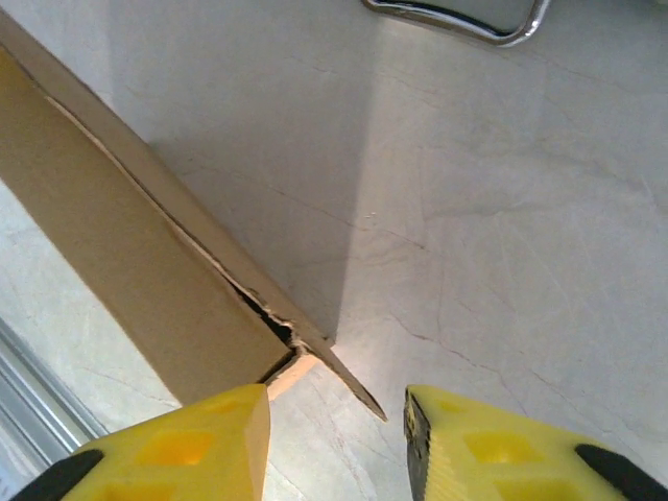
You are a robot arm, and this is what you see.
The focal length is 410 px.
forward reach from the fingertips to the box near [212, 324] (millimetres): 42
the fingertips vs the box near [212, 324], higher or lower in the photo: lower
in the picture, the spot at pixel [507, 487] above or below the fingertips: below
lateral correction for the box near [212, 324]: left
